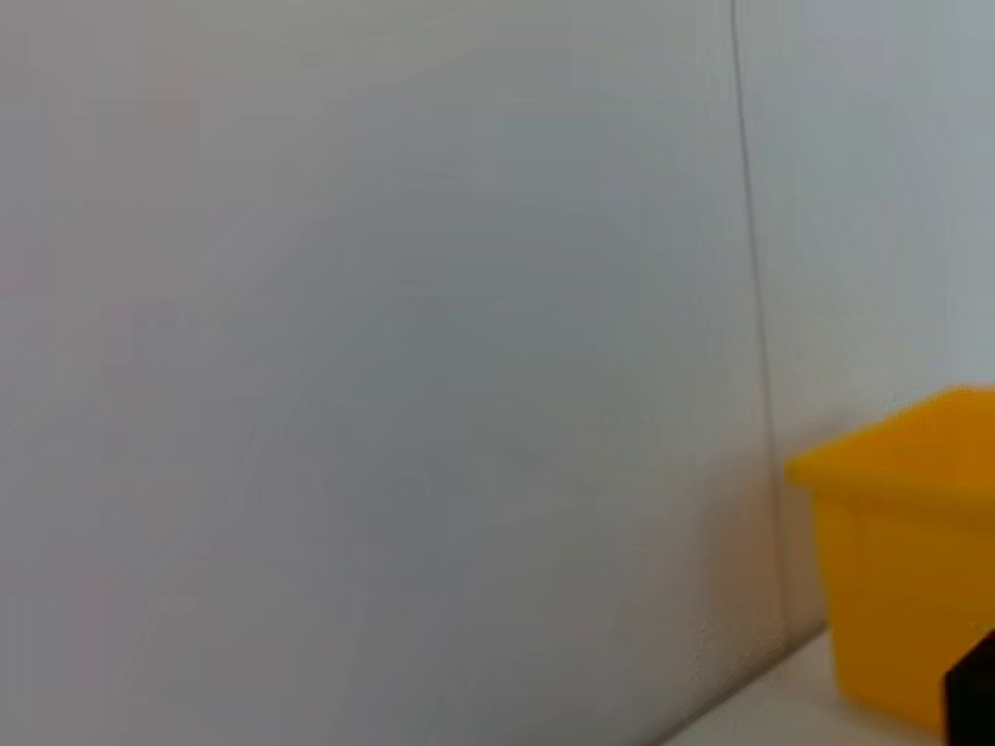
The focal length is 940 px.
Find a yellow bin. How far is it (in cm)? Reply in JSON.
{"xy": [904, 490], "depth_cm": 39.5}
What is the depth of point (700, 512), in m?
0.463
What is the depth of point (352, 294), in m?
0.342
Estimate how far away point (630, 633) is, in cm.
43.8
